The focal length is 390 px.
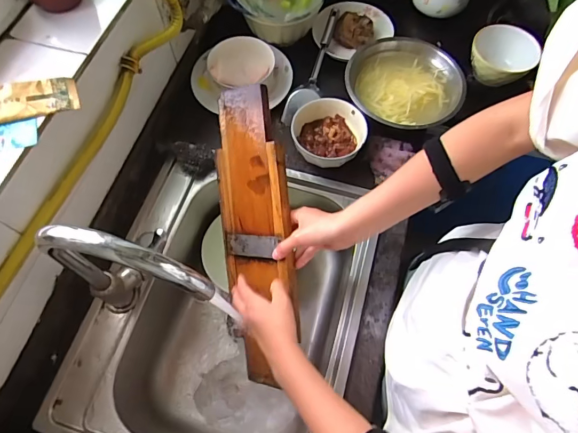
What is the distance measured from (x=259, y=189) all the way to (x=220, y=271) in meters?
0.311

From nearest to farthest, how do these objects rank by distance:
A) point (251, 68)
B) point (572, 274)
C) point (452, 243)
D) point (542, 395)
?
1. point (542, 395)
2. point (572, 274)
3. point (452, 243)
4. point (251, 68)

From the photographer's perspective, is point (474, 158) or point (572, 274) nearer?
point (572, 274)

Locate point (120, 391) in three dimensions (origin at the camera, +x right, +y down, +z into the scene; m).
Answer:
(-0.310, 0.322, 0.710)

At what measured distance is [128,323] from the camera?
65.9cm

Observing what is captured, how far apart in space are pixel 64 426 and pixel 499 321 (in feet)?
2.008

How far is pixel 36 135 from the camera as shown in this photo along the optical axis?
19.40 inches

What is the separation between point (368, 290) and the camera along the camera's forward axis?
0.665m

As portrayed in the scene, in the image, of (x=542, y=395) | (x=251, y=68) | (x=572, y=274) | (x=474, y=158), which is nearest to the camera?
(x=542, y=395)

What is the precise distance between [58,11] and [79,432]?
0.635m

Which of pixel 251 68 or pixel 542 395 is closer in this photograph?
pixel 542 395

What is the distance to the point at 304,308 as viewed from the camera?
80.5 cm

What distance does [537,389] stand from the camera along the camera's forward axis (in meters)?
0.246

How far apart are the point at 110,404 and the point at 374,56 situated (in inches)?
32.20

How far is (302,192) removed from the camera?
766mm

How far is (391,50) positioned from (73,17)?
59.9 cm

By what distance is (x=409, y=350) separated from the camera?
0.507m

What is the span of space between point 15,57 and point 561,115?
0.698 metres

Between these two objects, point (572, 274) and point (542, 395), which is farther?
point (572, 274)

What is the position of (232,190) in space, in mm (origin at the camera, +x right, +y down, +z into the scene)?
(-87, -40, 601)

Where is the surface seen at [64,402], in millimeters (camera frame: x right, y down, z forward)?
(-342, 284, 591)

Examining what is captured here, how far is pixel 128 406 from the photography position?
70.4cm

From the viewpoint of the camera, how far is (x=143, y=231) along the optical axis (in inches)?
28.25
